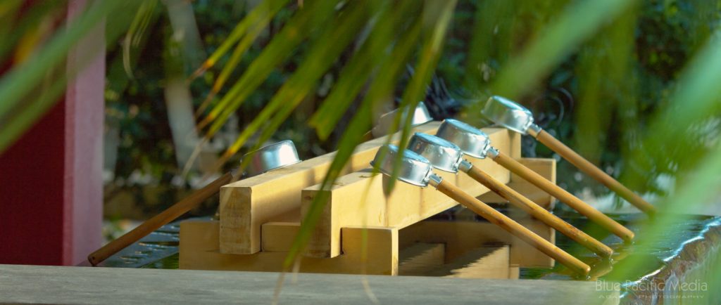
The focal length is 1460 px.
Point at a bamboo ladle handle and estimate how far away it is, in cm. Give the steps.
Location: (512, 227)
Endpoints: (438, 184), (588, 272)
Size in the image = √((588 - 438)² + (272 - 184)²) = 174 px
Real size ≈ 28.8 cm
Distance from the camera = focal length × real size / size in the image = 1460 × 28.8 / 174 = 241.7 cm
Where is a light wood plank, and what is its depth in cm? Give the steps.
Location: (394, 206)
Endpoints: (317, 225), (517, 143)
Size in the image = √((517 - 317)² + (225 - 143)²) = 216 px
Real size ≈ 36.3 cm
Distance from the camera = focal length × real size / size in the image = 1460 × 36.3 / 216 = 245.4 cm
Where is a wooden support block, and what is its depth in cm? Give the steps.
Location: (280, 195)
Endpoints: (220, 230), (436, 121)
Size in the image = √((436 - 220)² + (230 - 121)²) = 242 px
Real size ≈ 39.4 cm
Distance from the camera = focal length × real size / size in the image = 1460 × 39.4 / 242 = 237.7 cm
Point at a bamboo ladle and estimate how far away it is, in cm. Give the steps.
Location: (427, 177)
Endpoints: (379, 151), (589, 270)
Size in the image = √((589 - 379)² + (270 - 151)²) = 241 px
Real size ≈ 39.8 cm
Distance from the camera = focal length × real size / size in the image = 1460 × 39.8 / 241 = 241.1 cm
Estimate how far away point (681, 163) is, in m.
1.16
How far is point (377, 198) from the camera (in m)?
2.40
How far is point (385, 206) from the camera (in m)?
2.44
